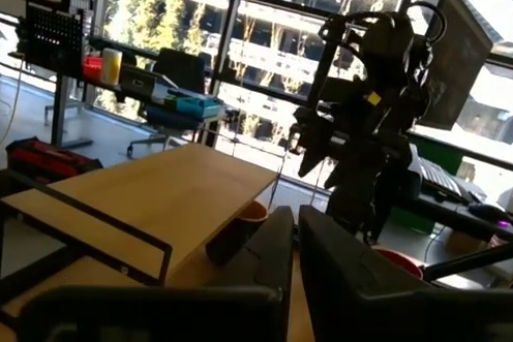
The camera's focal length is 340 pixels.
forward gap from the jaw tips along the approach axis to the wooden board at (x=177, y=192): 32.8 centimeters
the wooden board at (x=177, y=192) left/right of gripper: Left
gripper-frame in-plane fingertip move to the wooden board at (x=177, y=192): 12.9 centimeters left and 14.8 centimeters down
